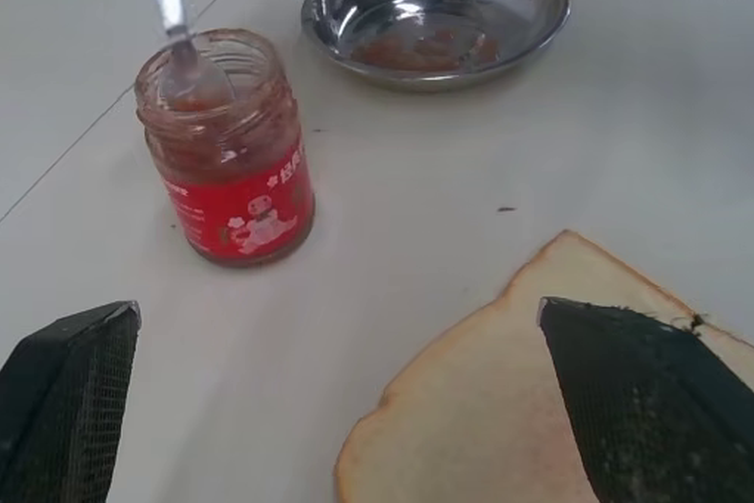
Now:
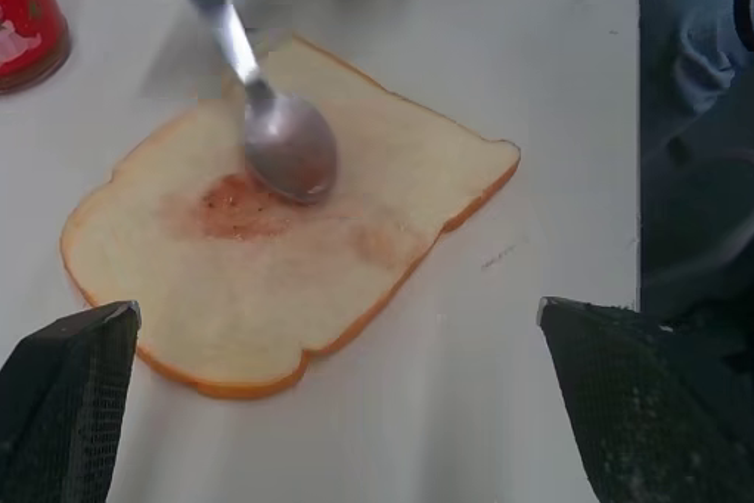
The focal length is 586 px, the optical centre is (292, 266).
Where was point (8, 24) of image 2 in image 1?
[273, 212]
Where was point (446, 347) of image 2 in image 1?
out of view
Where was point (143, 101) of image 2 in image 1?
[398, 290]
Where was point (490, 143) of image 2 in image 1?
out of view
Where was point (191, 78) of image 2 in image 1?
[448, 266]
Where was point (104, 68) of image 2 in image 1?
[351, 245]
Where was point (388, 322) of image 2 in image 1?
out of view
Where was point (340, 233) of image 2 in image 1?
out of view
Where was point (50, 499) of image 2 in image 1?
on the gripper
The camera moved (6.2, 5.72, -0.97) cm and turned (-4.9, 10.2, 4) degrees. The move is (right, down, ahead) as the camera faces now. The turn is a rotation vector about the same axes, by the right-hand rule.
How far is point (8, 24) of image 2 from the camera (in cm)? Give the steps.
In image 1: (273, 212)
Lens distortion: small
Corrected for the turn = (273, 212) rotated by (4.9, -10.2, -4) degrees = (160, 164)
Parallax in x = 160 - 8 = 152 px
Pixels from centre = 160 - 292 = -132 px
Depth = (focal length * move right - pixels from centre * move ahead) / parallax = (586 * 6.2 - (-132) * (-0.97)) / 152 = (3633.2 - 128.04) / 152 = 3505.16 / 152 = 23.1 cm
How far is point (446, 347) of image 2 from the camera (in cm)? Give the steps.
In image 1: out of view, so can't triangulate
Estimated depth ≈ 17.4 cm
